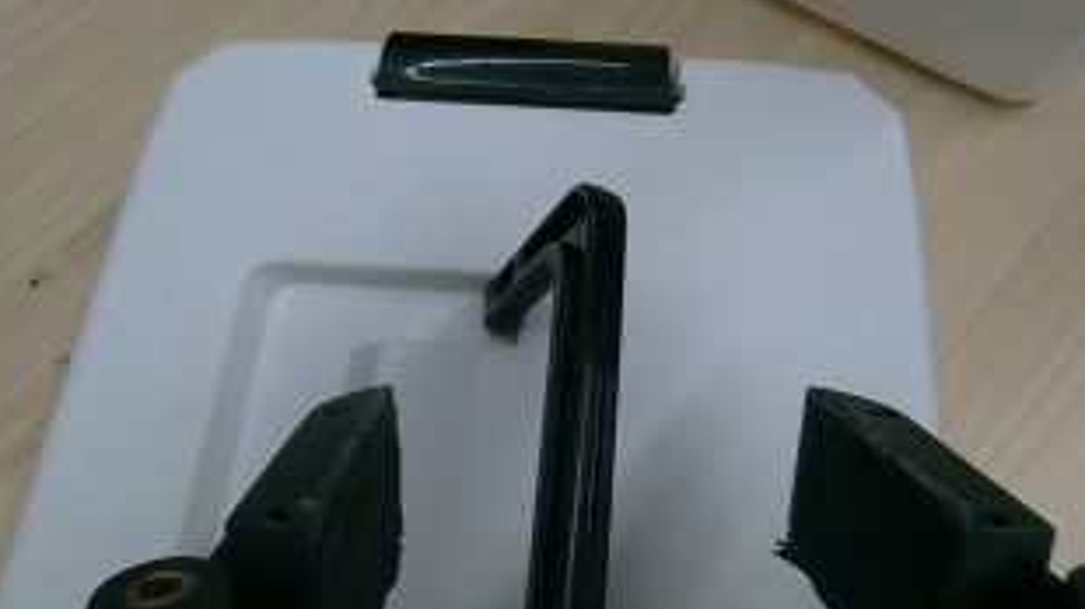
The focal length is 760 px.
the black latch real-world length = 6.9 cm
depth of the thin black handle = 10.2 cm
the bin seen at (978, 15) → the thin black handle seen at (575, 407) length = 15.7 cm
